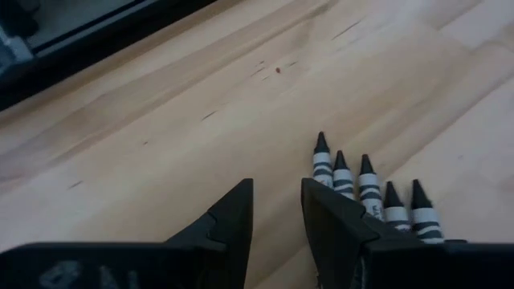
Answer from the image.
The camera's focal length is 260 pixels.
What lateral offset separates the grey crayon located at (x=427, y=228) from the gripper's fingertips in centimetres?
Right by 5.7 centimeters
So how far away from us is the grey crayon located at (x=427, y=228) in this picture in centimetres?
About 10.2 centimeters
